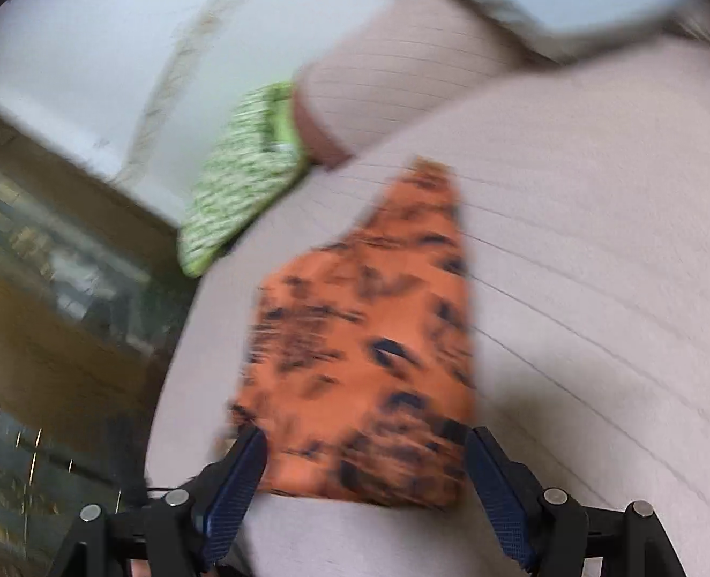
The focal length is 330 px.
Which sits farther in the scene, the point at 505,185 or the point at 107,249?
the point at 107,249

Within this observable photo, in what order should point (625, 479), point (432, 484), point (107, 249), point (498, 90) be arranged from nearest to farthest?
point (625, 479) → point (432, 484) → point (498, 90) → point (107, 249)

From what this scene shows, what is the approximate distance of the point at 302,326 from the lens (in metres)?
0.29

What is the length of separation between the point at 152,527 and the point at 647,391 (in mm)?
202

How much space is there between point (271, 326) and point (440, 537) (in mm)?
252

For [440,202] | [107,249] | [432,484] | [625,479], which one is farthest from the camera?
[107,249]

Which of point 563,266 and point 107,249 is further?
point 107,249

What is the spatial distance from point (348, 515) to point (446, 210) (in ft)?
0.77

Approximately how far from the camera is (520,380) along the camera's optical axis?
0.543ft

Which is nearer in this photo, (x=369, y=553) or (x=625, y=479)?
(x=625, y=479)

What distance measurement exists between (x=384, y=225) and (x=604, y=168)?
0.20 meters

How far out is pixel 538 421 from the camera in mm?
145

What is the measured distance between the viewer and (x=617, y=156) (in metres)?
0.20

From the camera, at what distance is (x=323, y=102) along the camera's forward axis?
1.990ft

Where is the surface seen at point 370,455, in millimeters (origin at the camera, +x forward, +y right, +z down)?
(163, 8, 89)

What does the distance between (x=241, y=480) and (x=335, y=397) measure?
13.0 cm

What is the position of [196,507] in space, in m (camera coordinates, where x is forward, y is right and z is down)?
(0.061, -0.039, 0.051)

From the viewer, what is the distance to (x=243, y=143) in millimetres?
694

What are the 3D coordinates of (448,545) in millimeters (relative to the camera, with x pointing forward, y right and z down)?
(127, 48, 129)

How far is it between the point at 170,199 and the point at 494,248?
140.1 centimetres

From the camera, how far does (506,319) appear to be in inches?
7.71

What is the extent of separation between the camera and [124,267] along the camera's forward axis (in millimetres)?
1113

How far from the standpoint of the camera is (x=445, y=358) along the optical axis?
0.597 ft
